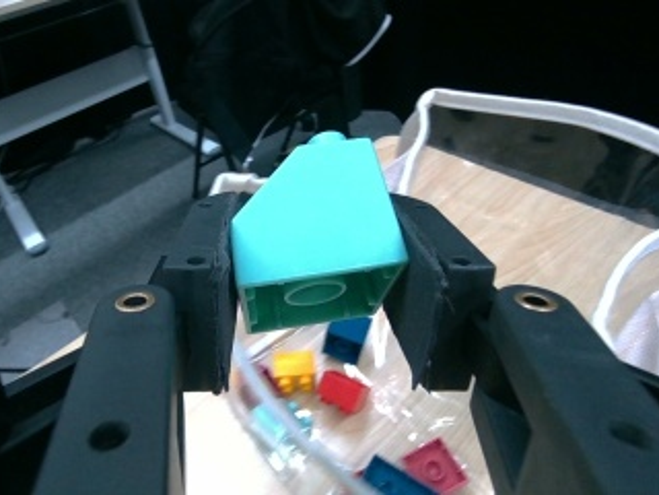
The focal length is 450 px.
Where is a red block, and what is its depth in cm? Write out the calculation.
Pixel: (344, 392)
Edge pixels: (321, 382), (364, 403)
Span in the image = sqrt((364 - 321)**2 + (403 - 382)**2) = 48 px
Actual span ~ 3.4 cm
Distance = focal length * actual span / span in the image = 450 * 3.4 / 48 = 31.9 cm
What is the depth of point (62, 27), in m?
1.682
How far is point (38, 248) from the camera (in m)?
1.557
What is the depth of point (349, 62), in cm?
110.5
